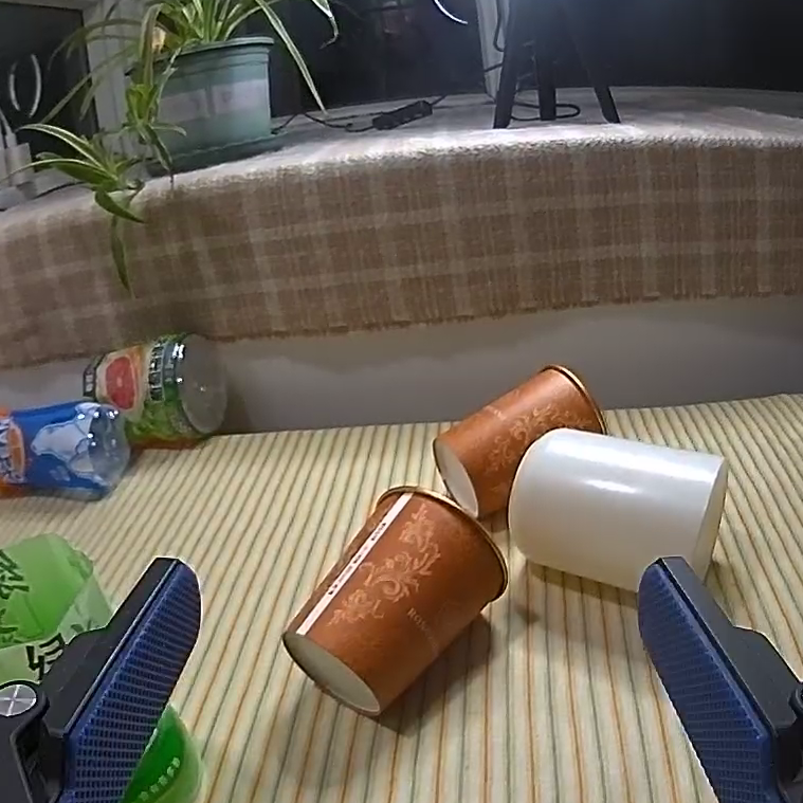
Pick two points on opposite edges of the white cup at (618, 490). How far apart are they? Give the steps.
Actual span: about 6.8 cm
Opposite edges: (602, 583), (627, 439)
Apparent span = sqrt((627 - 602)^2 + (583 - 439)^2) = 146 px
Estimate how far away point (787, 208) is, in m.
0.427
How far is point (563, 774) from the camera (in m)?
0.216
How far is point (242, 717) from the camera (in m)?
0.255
